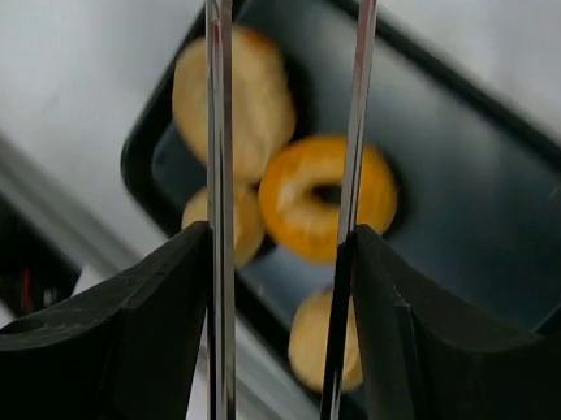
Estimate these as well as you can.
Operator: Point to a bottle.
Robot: Bottle not visible.
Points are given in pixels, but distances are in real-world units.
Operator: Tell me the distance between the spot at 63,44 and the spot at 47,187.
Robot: Approx. 14.8cm.
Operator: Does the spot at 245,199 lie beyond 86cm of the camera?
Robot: Nope.
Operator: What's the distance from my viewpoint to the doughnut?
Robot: Approx. 35.3cm.
